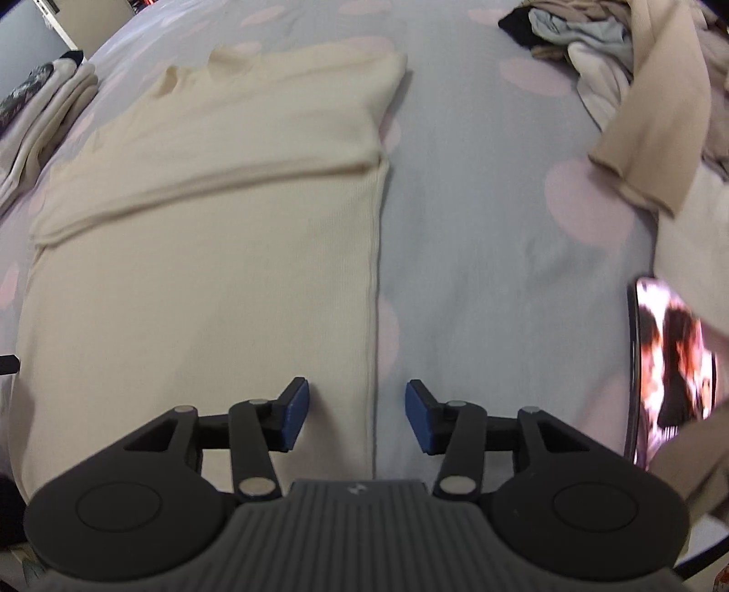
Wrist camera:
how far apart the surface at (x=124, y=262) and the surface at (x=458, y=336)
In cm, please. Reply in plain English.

roughly 25.6 centimetres

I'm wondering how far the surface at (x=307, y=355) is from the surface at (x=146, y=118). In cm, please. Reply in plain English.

Straight line: 37.4 centimetres.

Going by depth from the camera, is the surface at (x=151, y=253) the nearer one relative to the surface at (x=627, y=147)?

no

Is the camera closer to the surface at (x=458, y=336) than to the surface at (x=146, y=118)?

yes

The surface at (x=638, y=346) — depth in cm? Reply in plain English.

That's 14.3 centimetres.

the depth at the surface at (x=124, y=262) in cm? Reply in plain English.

It's about 22.8 centimetres away.

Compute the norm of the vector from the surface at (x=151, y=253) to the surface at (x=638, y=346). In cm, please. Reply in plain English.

The distance is about 33.4 centimetres.

